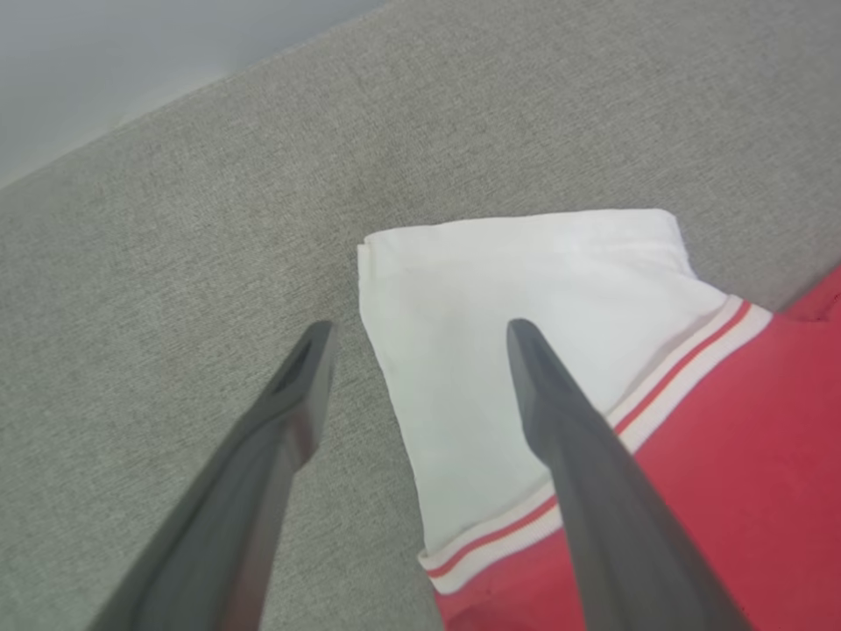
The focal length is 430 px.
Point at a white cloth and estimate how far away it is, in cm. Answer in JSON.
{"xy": [583, 272], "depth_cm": 18.0}
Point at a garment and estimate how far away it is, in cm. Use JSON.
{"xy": [809, 426], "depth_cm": 17.8}
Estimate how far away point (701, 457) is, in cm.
17.3
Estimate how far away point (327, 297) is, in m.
0.178
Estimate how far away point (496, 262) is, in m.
0.181
